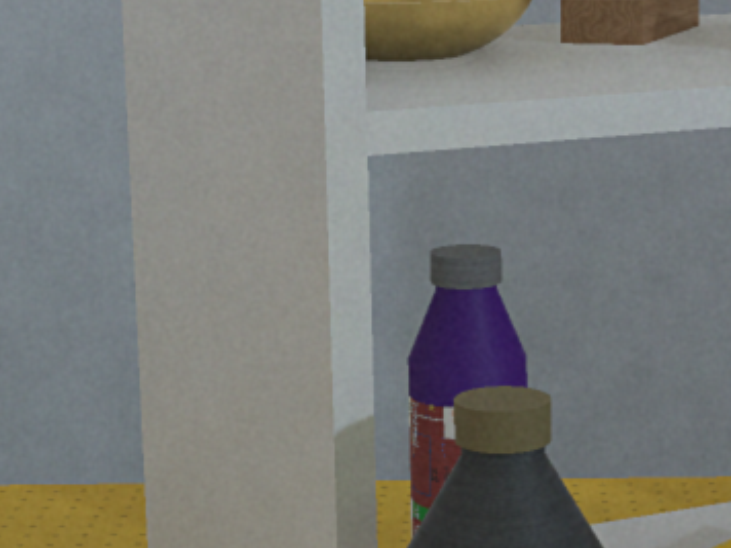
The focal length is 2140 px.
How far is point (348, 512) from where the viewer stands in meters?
0.697

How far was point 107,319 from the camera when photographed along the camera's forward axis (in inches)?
114.28

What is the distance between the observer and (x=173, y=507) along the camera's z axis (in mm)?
886

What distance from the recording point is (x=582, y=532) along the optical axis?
653 millimetres

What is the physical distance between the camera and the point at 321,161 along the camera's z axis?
0.676 meters

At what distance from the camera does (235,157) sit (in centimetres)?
76.0

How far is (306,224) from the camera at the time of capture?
2.280 ft
